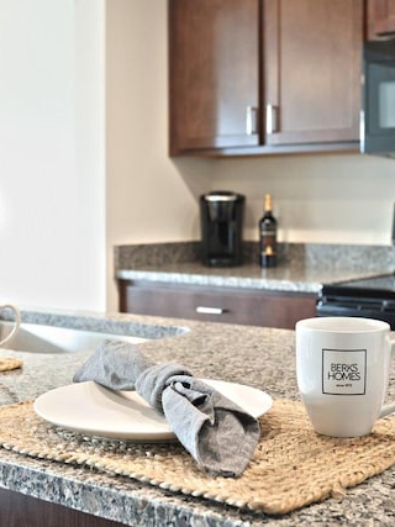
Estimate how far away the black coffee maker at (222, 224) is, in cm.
367.4
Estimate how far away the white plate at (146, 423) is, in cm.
94.1
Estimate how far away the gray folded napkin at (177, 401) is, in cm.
82.5
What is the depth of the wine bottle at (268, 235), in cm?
363.3
